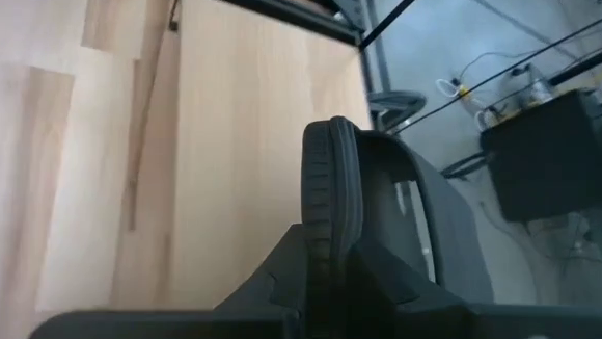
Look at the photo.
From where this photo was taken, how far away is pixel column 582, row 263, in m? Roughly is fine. around 2.35 metres
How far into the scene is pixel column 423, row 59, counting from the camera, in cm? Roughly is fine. around 223 centimetres
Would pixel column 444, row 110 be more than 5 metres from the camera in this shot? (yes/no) no
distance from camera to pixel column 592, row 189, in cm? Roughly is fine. around 180 centimetres
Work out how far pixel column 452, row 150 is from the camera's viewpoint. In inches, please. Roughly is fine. around 80 inches
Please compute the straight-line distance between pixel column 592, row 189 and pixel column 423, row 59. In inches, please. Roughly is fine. around 47 inches
